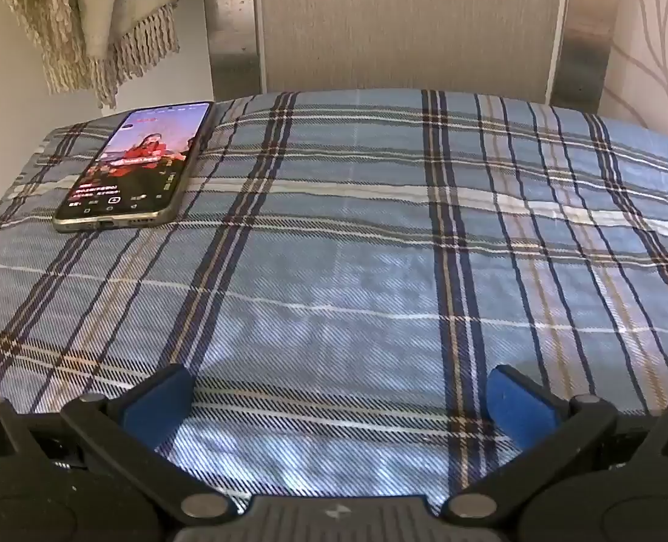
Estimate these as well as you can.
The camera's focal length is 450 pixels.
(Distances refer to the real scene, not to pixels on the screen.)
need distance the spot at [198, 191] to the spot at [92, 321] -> 10.9 centimetres
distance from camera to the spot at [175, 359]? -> 16.1 centimetres
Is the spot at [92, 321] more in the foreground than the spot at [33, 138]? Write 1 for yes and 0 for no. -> 1
